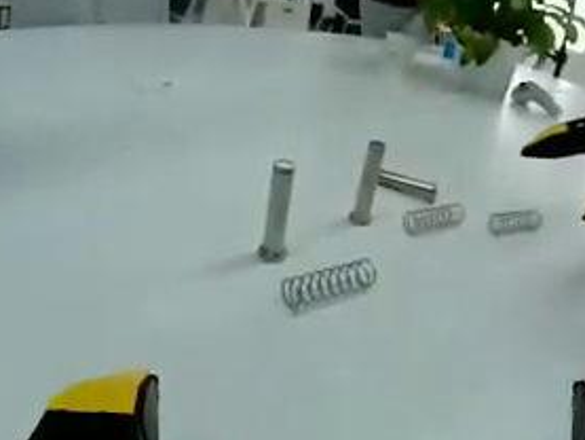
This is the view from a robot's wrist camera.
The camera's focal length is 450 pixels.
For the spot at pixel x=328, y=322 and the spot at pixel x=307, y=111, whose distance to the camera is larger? The spot at pixel x=307, y=111 is further.
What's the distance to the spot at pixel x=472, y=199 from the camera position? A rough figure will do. Close to 15 inches.
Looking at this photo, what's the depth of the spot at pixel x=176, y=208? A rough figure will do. Close to 12 inches.
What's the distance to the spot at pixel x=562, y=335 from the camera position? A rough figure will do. 9 inches, roughly.
